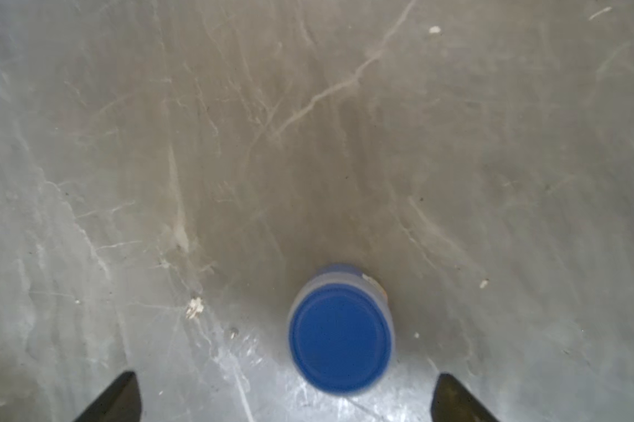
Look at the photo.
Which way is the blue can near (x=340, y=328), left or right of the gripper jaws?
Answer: Going by the photo, right.
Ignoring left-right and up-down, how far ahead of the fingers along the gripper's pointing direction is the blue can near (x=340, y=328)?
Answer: The blue can near (x=340, y=328) is 21 millimetres ahead.
